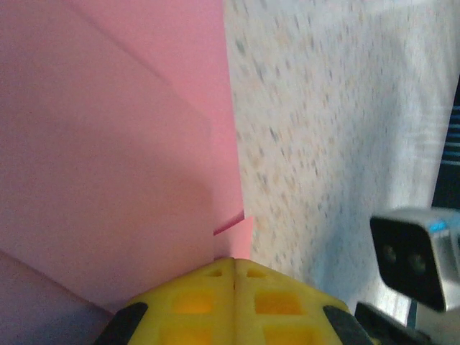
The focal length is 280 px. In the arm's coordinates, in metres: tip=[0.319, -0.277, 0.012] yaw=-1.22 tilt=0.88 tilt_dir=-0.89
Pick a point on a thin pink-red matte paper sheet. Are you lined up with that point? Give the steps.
Thin pink-red matte paper sheet: at (108, 144)
Going straight down, the gripper lands at: (226, 271)
Gap right in the picture ~ -0.036 m
Gap up in the picture ~ 0.046 m
Picture right, in the arm's axes = (cos(yaw), sin(yaw)) = (cos(-1.22), sin(-1.22)) = (0.344, -0.939)
Picture up, in the arm's axes = (-sin(yaw), cos(yaw)) = (0.939, 0.344)
Move = gap right * picture right + gap up * picture up = -0.036 * (0.344, -0.939) + 0.046 * (0.939, 0.344) = (0.031, 0.050) m
Goal = tip + move = (0.319, -0.277) + (0.031, 0.050) = (0.350, -0.227) m
Distance to move = sqrt(0.031**2 + 0.050**2) = 0.059 m
Lined up (within 0.02 m)? 0.059 >= 0.02, so no
